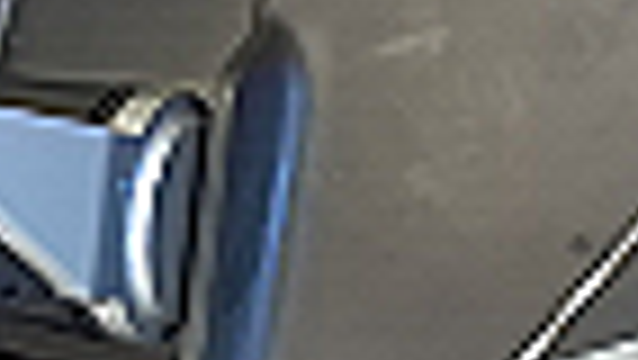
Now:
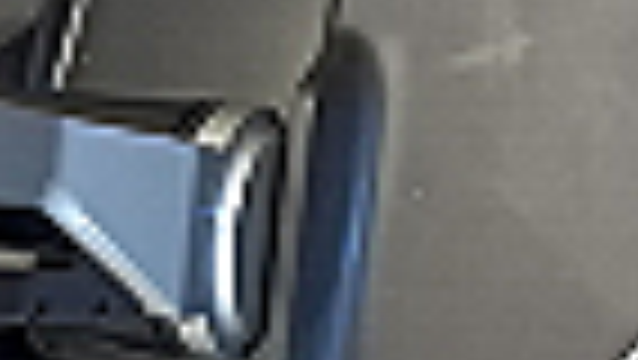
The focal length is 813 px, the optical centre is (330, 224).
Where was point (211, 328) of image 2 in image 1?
[128, 311]
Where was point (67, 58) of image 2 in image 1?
out of view
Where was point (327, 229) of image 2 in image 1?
[248, 214]
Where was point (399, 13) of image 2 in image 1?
[324, 2]
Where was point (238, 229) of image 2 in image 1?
[156, 213]
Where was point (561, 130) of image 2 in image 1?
[477, 120]
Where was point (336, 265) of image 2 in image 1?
[257, 250]
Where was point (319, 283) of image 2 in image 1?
[238, 267]
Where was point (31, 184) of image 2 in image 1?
out of view
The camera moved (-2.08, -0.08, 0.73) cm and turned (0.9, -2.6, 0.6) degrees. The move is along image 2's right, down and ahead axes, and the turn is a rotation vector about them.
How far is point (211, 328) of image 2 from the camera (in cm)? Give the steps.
In image 1: (128, 311)
Lens distortion: small
Without the rotation = (128, 311) rotated by (-0.9, 2.6, -0.6) degrees = (167, 325)
Disparity in x = 167 − 211 = -44 px
Pixels from centre = 167 − 330 = -163 px
Depth = (focal length × move right − pixels from centre × move ahead) / disparity = (813 × (-2.08) − (-163) × 0.73) / (-44) = (-1691.04 − (-118.99)) / (-44) = -1572.05 / (-44) = 35.7 cm
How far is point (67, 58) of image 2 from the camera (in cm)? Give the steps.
In image 1: out of view, so can't triangulate
Depth by eye ≈ 51.2 cm
